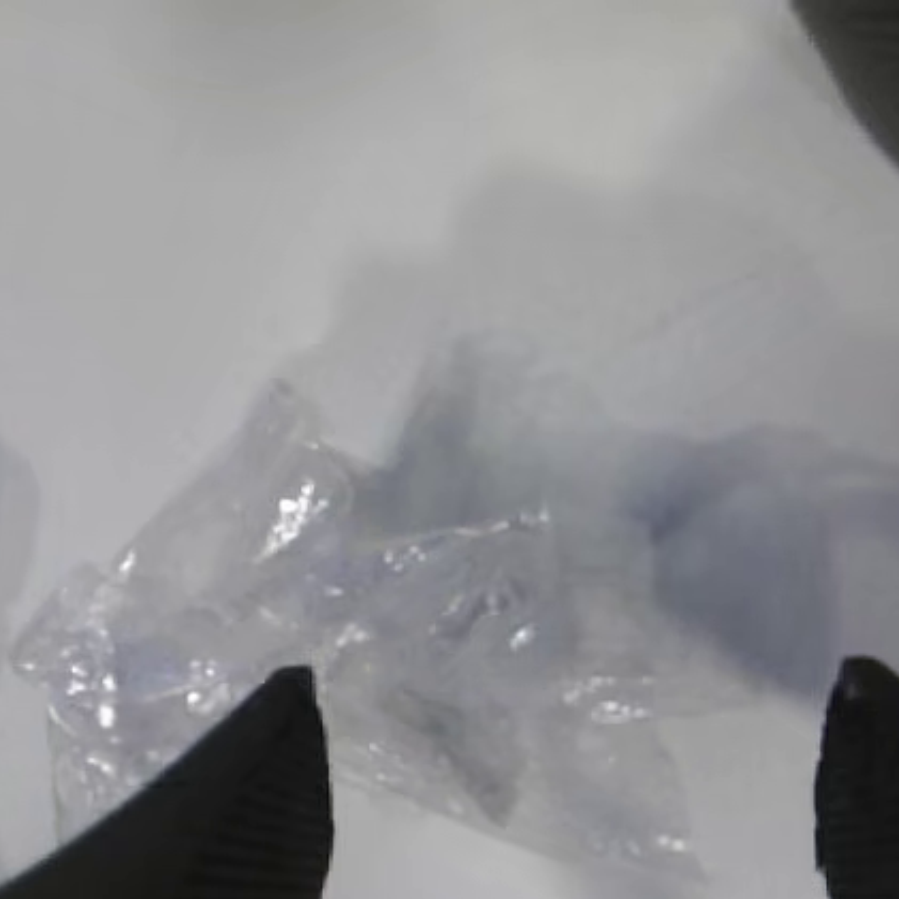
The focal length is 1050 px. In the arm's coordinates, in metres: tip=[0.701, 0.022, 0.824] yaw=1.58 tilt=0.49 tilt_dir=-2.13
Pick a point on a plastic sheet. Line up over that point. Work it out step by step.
Plastic sheet: at (349, 652)
Going straight down, the gripper lands at: (642, 622)
Offset right in the picture: about -0.045 m
Offset up in the picture: about -0.009 m
Picture right, in the arm's axes = (cos(yaw), sin(yaw)) = (cos(1.58), sin(1.58)) = (-0.009, 1.000)
Picture up, in the arm's axes = (-sin(yaw), cos(yaw)) = (-1.000, -0.009)
Move = offset right * picture right + offset up * picture up = -0.045 * (-0.009, 1.000) + (-0.009) * (-1.000, -0.009) = (0.009, -0.045) m
Goal = tip + move = (0.701, 0.022) + (0.009, -0.045) = (0.710, -0.023) m
Length of the move = sqrt(0.009^2 + (-0.045)^2) = 0.046 m
Lined up before the move (within 0.02 m)? 0.046 >= 0.02, so no
